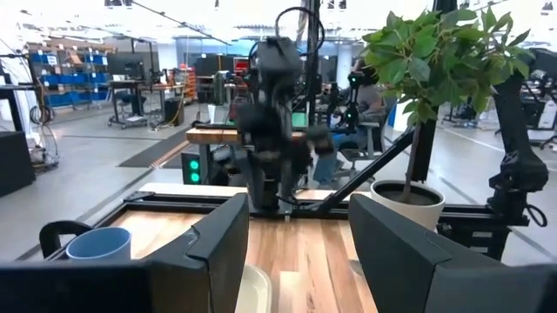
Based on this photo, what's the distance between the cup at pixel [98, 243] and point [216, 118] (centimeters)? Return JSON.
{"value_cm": 152.4}
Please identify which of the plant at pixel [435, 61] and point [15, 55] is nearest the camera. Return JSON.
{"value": "plant at pixel [435, 61]"}
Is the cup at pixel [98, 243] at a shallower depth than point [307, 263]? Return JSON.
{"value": true}
